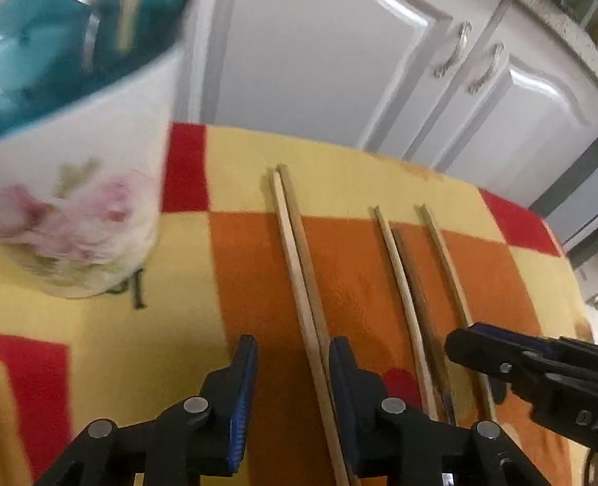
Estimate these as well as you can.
Which would the camera see as farther away: the white floral holder at x=63, y=181 or the surface at x=163, y=230?
(1) the surface at x=163, y=230
(2) the white floral holder at x=63, y=181
1
Estimate the real-world distance between the white floral holder at x=63, y=181 and the surface at x=251, y=106.
(1) 768 millimetres
(2) 432 millimetres
2
Quick one: depth of the surface at x=336, y=56?
(1) 196 millimetres
(2) 48 millimetres
(3) 97 millimetres
(4) 395 millimetres
4
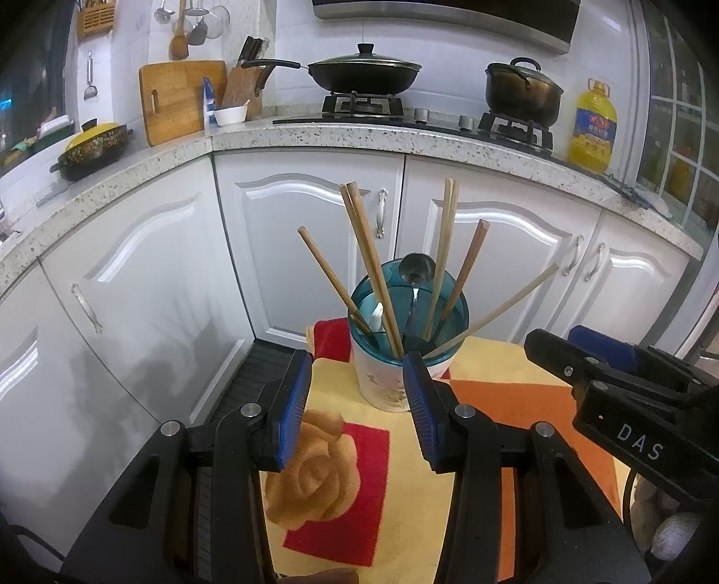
Which would the camera see as farther away: the surface at x=382, y=69 or the surface at x=379, y=323?
(1) the surface at x=379, y=323
(2) the surface at x=382, y=69
2
Estimate the real-world distance between the surface at x=119, y=285 and the surface at x=379, y=323.
(1) 475 millimetres
(2) 337 millimetres
1
Quick one: depth of the surface at x=119, y=285?
(1) 375 millimetres
(2) 1055 millimetres
(3) 629 millimetres
1
